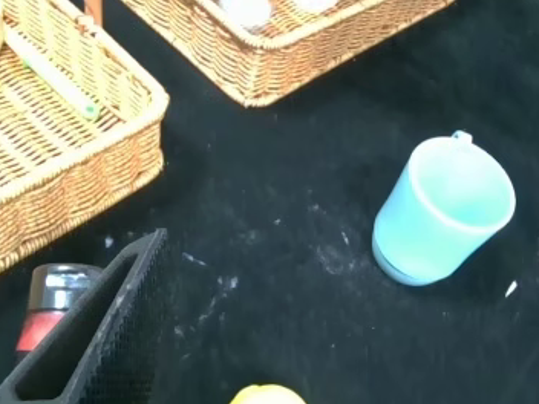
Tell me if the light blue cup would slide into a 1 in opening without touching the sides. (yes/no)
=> no
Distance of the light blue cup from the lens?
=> The camera sees the light blue cup at a depth of 13.3 in.
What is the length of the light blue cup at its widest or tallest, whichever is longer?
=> The object referred to as the light blue cup is roughly 4.5 in long.
